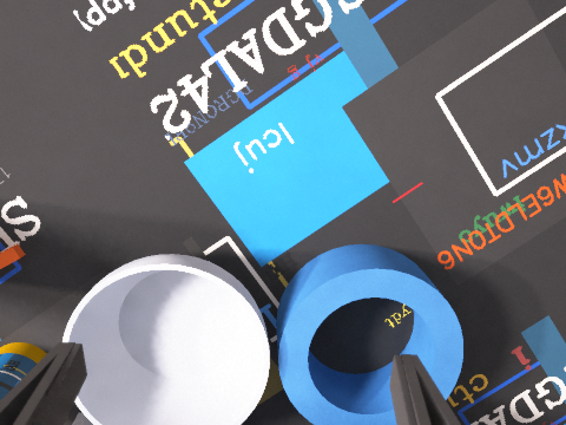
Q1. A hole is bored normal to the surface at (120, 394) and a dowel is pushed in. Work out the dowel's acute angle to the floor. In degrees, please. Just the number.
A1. 20

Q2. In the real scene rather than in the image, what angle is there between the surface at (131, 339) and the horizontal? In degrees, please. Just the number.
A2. 0

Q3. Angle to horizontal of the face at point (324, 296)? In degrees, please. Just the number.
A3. 0

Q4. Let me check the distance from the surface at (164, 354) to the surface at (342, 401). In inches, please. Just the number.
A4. 5

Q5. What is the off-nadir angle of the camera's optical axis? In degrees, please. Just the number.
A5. 14

